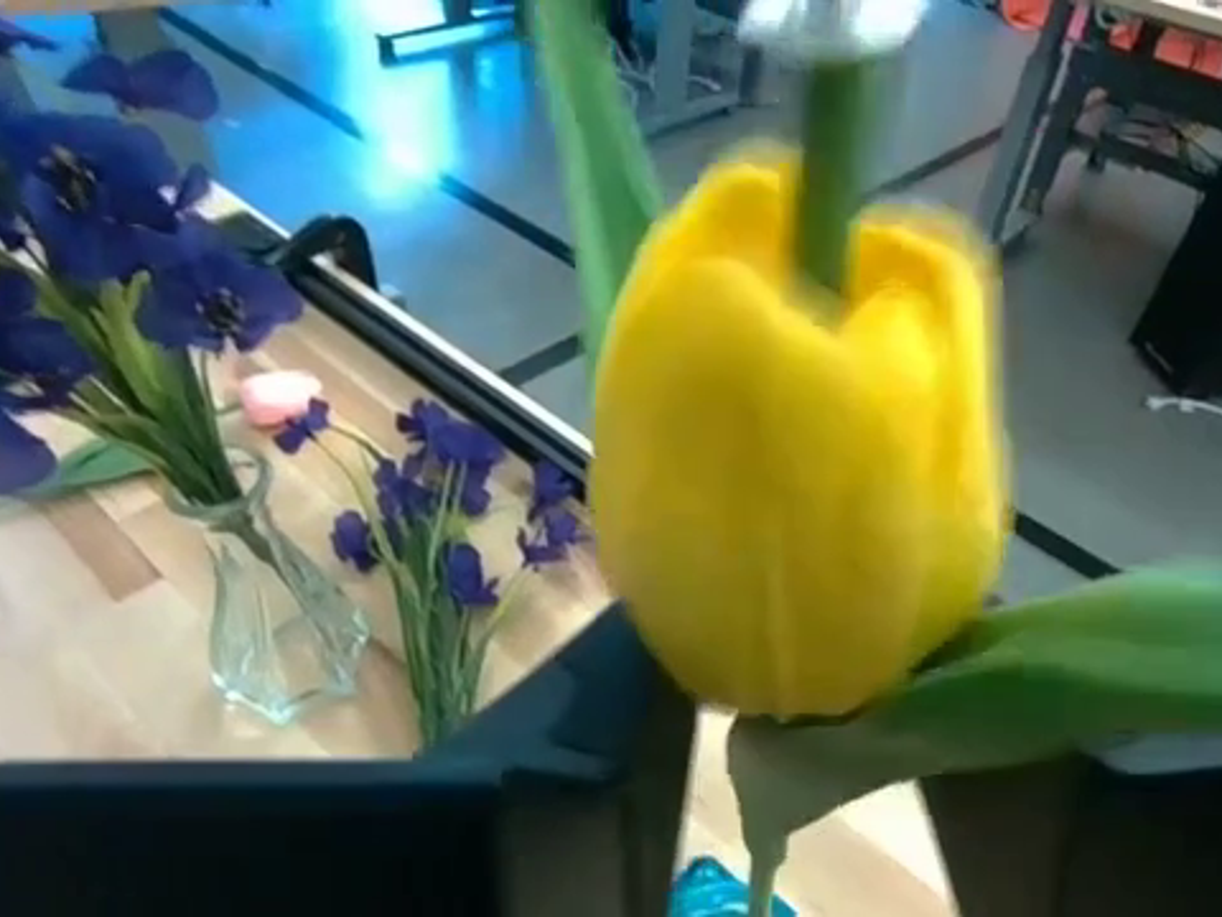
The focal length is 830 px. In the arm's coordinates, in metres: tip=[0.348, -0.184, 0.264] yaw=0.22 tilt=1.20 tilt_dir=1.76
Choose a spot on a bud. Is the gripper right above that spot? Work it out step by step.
Bud: pixel (800, 459)
Going straight down, the gripper lands at: (815, 593)
Gap right in the image ≈ -0.009 m
Gap up in the image ≈ -0.023 m (as if seen from straight overhead; perspective puts the point's pixel above the landing spot)
Image right, in the arm's axes = (cos(yaw), sin(yaw)) = (cos(0.22), sin(0.22)) = (0.976, 0.218)
Image up, in the arm's axes = (-sin(yaw), cos(yaw)) = (-0.218, 0.976)
Move = gap right * image right + gap up * image up = -0.009 * (0.976, 0.218) + (-0.023) * (-0.218, 0.976) = (-0.004, -0.024) m
Target = tip + move = (0.348, -0.184) + (-0.004, -0.024) = (0.344, -0.208) m
Length of the move = sqrt((-0.004)^2 + (-0.024)^2) = 0.024 m
Lined up (within 0.02 m)? 0.024 >= 0.02, so no
